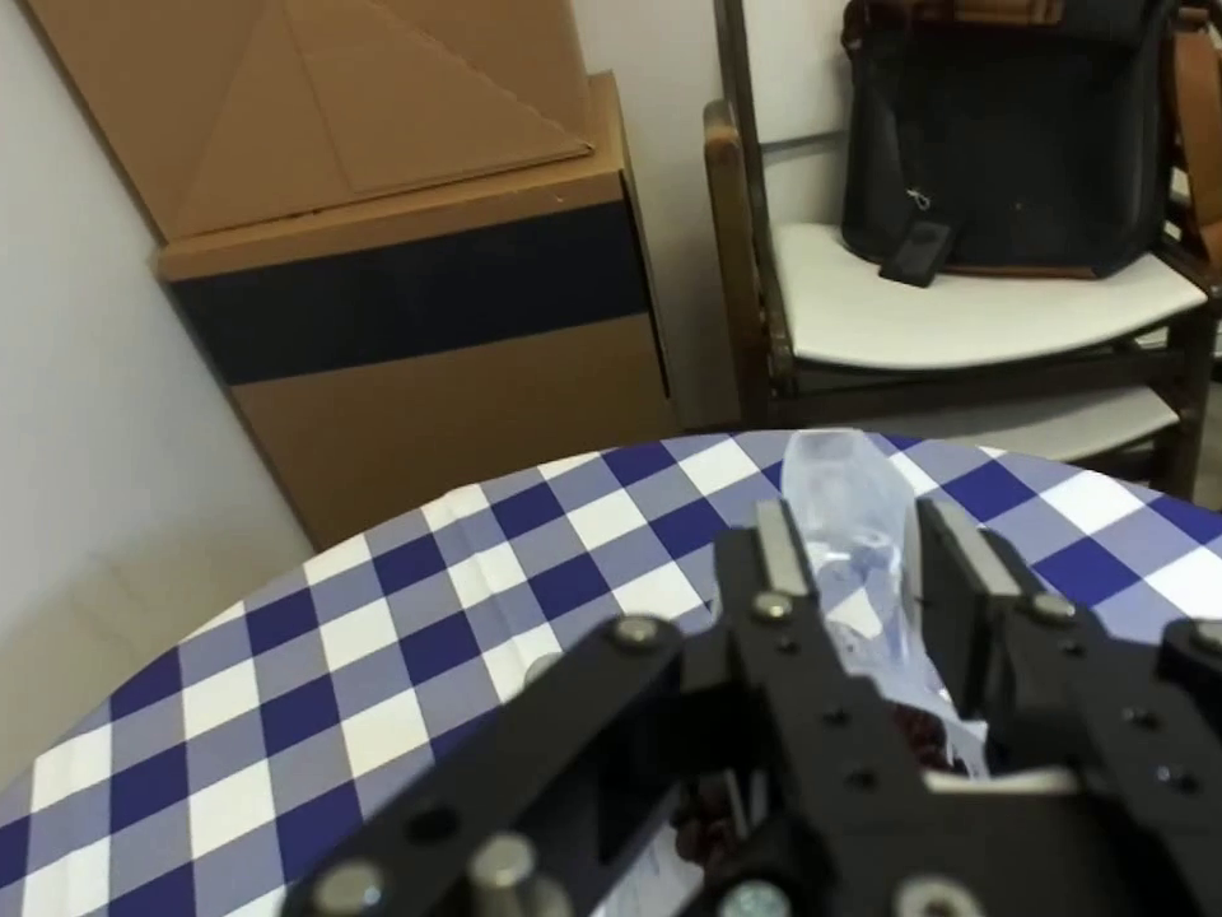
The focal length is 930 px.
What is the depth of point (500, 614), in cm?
60.3
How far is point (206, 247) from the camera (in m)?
1.11
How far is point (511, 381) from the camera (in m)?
1.25
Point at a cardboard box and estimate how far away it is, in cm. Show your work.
Pixel: (280, 106)
Edges: (96, 119), (588, 119)
Size in the image = 588 - 96 = 492 px
Physical size: about 54.0 cm
Depth = focal length * physical size / size in the image = 930 * 54.0 / 492 = 102.1 cm
